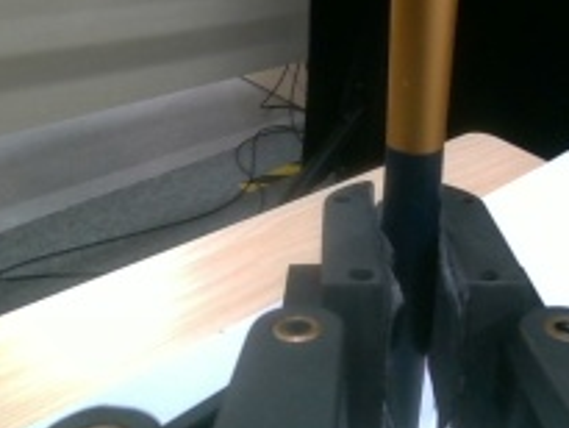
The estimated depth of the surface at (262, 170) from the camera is 1.881 m.
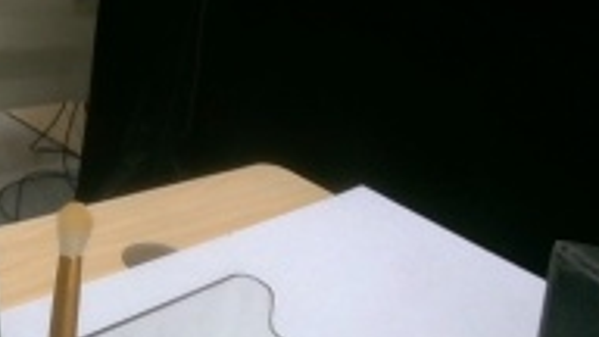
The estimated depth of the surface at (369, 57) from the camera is 1.237 m.
